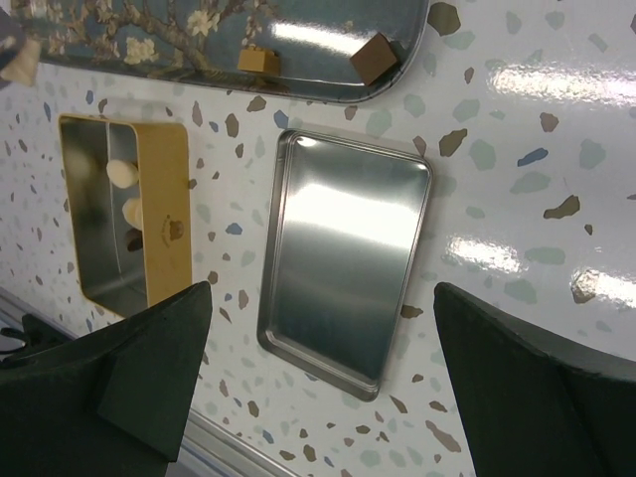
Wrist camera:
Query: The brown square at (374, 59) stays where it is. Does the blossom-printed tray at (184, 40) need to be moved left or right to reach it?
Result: Right
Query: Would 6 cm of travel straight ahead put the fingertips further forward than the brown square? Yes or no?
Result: No
